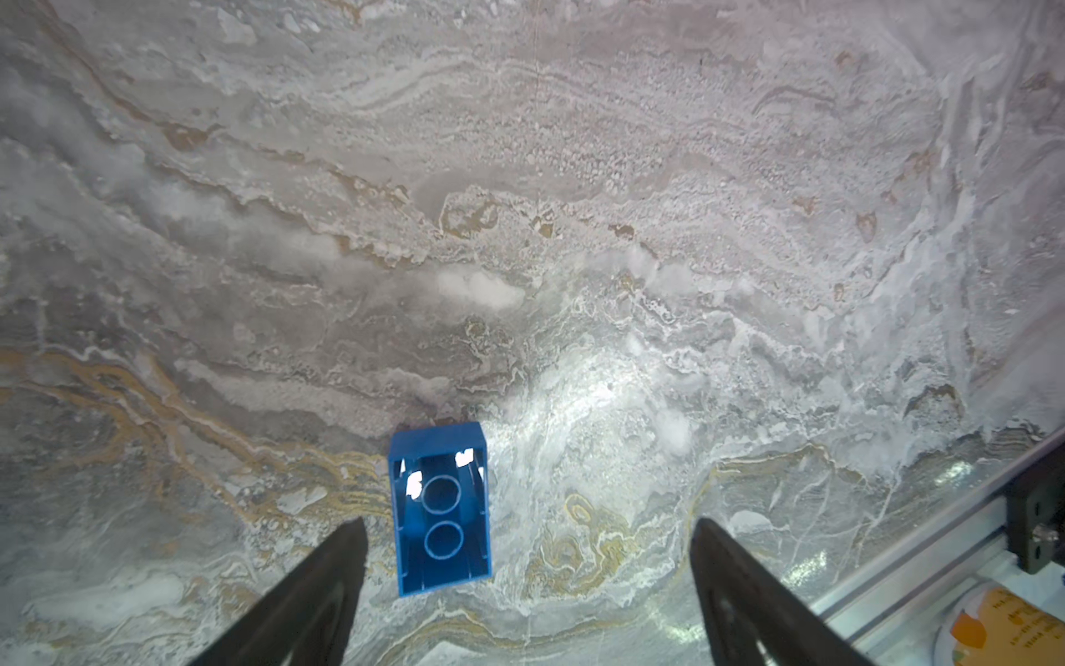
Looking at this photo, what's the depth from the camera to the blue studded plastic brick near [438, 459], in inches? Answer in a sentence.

The blue studded plastic brick near [438, 459] is at a depth of 5.1 in.

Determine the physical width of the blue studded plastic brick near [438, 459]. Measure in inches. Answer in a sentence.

In reality, the blue studded plastic brick near [438, 459] is 1.2 in wide.

